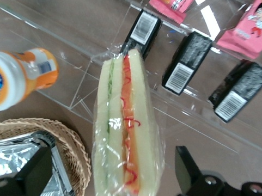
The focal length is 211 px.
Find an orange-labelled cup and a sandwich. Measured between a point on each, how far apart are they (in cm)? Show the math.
Orange-labelled cup: at (9, 79), depth ≈ 18.5 cm
Sandwich: at (125, 128), depth ≈ 18.3 cm
Offset across the image ≈ 11.1 cm
Depth offset = 18.5 − 18.3 = 0.2 cm
Distance = √(offset across the image² + depth offset²) = √(11.1² + 0.2²) = 11.1 cm
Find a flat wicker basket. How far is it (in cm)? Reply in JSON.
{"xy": [69, 152], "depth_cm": 40.7}
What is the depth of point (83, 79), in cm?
42.1
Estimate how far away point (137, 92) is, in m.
0.20
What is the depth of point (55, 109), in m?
0.45
